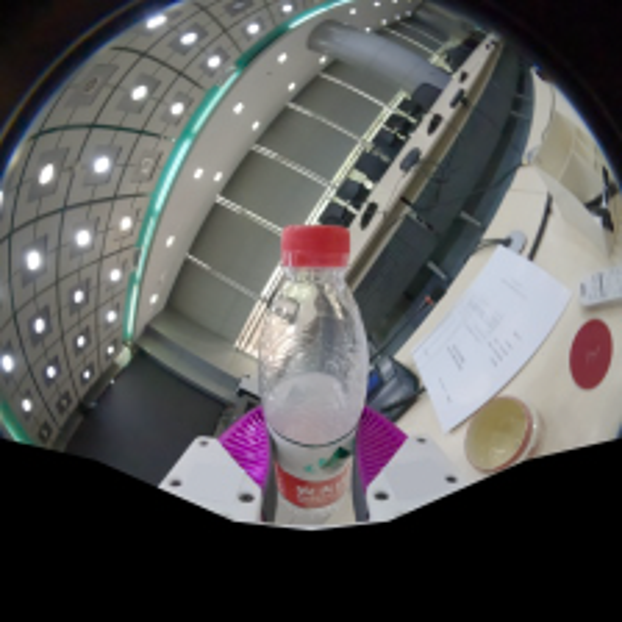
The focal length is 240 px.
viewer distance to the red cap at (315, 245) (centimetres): 9
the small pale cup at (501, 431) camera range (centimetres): 15
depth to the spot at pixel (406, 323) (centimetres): 201
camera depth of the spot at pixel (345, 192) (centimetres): 415
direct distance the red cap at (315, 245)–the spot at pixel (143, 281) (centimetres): 406
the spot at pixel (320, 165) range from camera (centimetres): 435
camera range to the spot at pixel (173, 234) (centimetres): 343
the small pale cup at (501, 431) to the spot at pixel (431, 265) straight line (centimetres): 185
